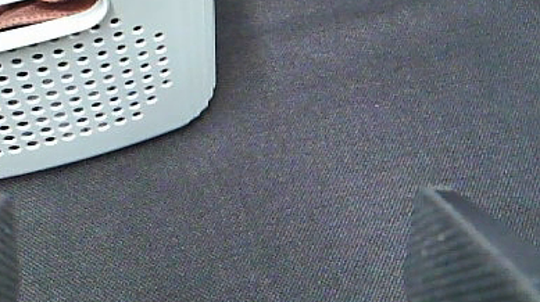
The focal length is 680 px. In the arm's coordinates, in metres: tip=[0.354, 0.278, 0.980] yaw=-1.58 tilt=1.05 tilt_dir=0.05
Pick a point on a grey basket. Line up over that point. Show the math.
Grey basket: pixel (47, 92)
Going straight down, the gripper lands: below the picture
Offset right in the picture ~ -0.100 m
Offset up in the picture ~ 0.164 m
Picture right, in the arm's axes = (cos(yaw), sin(yaw)) = (cos(-1.58), sin(-1.58)) = (-0.009, -1.000)
Picture up, in the arm's axes = (-sin(yaw), cos(yaw)) = (1.000, -0.009)
Move = offset right * picture right + offset up * picture up = -0.100 * (-0.009, -1.000) + 0.164 * (1.000, -0.009) = (0.165, 0.099) m
Goal = tip + move = (0.354, 0.278) + (0.165, 0.099) = (0.519, 0.377) m
Length of the move = sqrt(0.165**2 + 0.099**2) = 0.192 m
Lined up before moving (within 0.02 m)? 0.192 >= 0.02, so no
